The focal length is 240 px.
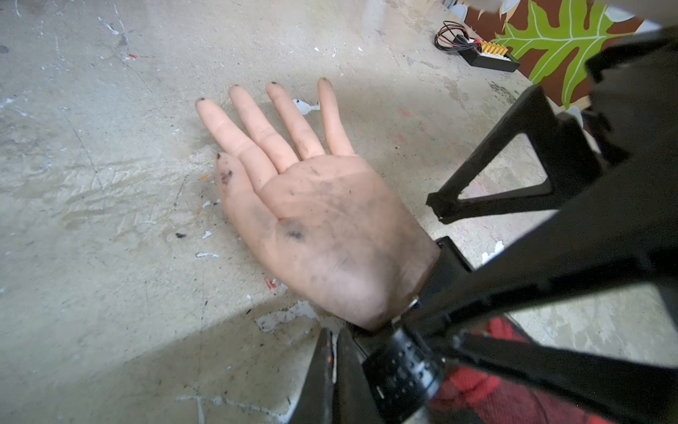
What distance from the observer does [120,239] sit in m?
0.128

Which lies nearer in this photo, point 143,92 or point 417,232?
point 417,232

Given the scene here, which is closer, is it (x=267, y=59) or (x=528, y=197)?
(x=528, y=197)

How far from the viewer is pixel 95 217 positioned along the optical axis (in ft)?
0.425

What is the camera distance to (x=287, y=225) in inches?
4.37

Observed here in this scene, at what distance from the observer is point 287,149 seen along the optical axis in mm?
152

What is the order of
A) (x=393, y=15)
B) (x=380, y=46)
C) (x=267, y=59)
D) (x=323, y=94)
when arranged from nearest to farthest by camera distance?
(x=323, y=94)
(x=267, y=59)
(x=380, y=46)
(x=393, y=15)

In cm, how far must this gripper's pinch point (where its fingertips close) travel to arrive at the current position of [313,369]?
2.4

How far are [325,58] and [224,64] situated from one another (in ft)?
0.394

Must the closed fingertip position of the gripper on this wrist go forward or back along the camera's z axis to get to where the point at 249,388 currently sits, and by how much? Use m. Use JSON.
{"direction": "forward", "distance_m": 0.019}

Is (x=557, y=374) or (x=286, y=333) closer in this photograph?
(x=557, y=374)

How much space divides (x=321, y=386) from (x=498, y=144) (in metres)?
0.139

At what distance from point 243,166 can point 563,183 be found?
0.587 ft

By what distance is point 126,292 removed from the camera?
117 millimetres

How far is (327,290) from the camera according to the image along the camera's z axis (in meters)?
0.104

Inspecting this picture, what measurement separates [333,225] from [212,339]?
8.1 cm

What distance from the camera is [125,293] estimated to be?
11.7cm

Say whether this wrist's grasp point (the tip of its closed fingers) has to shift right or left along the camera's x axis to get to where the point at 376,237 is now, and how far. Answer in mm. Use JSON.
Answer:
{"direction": "right", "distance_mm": 19}

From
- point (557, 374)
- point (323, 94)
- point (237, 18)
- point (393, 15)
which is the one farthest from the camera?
point (393, 15)

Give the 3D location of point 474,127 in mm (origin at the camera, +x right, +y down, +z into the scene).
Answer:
(185, -102, 321)

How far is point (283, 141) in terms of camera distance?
156 mm

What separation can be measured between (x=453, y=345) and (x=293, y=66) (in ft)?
0.906

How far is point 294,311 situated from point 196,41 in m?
0.253

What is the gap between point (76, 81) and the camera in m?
0.168

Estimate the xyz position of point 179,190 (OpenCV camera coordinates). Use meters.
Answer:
(-0.100, -0.011, 0.151)

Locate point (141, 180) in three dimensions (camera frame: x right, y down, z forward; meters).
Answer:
(-0.121, -0.016, 0.147)

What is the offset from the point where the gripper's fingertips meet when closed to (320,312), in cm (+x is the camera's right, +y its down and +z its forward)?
(-1.0, 0.7, 4.6)
